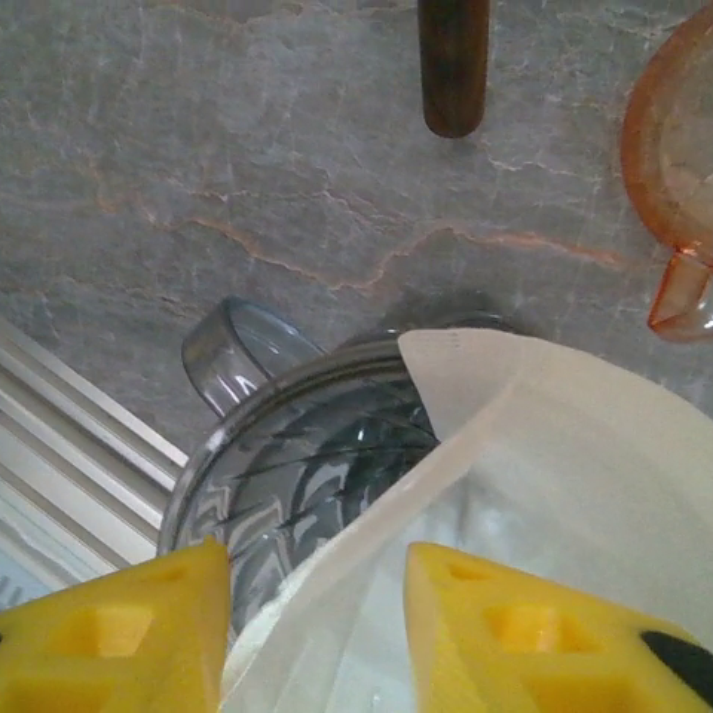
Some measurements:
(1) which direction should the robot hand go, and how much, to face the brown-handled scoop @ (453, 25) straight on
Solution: right: 3.9 cm; up: 8.4 cm
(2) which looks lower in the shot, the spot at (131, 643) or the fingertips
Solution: the spot at (131, 643)
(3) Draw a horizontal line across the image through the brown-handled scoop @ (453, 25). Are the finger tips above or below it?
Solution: below
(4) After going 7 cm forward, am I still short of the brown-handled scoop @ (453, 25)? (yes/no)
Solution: yes
